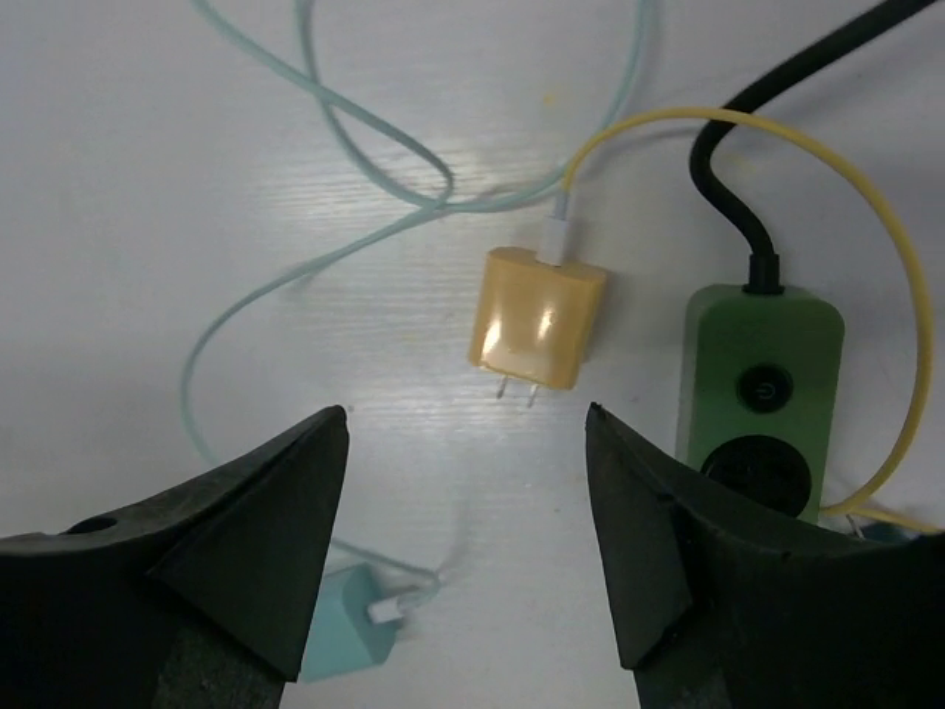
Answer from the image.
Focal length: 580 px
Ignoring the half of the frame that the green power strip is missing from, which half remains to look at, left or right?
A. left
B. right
B
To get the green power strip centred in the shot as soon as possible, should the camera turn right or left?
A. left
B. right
B
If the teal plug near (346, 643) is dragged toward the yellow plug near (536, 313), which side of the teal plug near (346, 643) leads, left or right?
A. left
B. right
B
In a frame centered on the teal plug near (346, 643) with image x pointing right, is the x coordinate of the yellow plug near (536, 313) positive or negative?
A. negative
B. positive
B
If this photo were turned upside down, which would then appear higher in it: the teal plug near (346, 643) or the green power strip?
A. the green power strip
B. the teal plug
B
